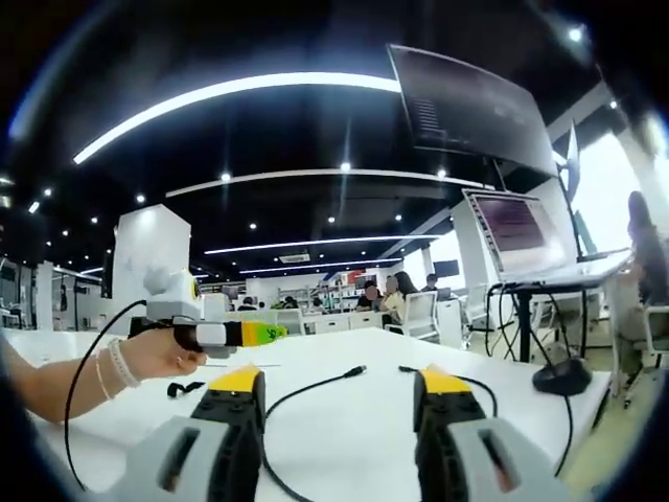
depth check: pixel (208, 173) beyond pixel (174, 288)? Yes.
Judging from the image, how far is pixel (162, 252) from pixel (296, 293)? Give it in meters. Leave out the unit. 3.63
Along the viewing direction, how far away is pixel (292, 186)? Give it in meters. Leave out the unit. 3.52
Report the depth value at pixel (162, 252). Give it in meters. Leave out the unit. 2.49
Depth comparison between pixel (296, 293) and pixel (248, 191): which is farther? pixel (296, 293)
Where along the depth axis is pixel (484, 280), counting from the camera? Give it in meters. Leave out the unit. 3.39
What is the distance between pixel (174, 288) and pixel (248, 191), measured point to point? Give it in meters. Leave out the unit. 3.74
